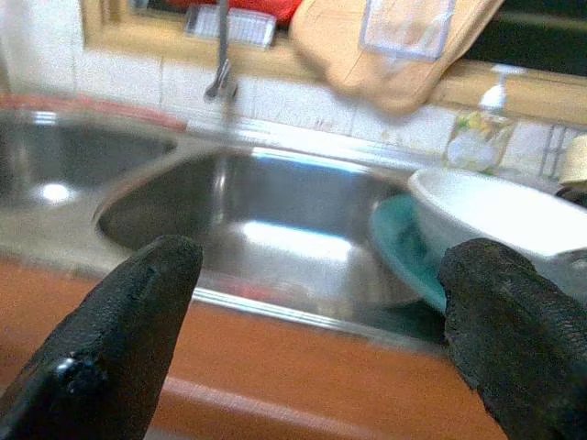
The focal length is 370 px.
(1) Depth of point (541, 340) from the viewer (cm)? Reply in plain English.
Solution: About 6.4 cm.
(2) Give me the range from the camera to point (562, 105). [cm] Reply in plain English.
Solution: Approximately 59.7 cm.
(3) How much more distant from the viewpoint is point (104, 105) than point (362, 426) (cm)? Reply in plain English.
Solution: Looks like 53.2 cm.
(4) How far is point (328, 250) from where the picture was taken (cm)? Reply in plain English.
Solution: 62.8 cm.
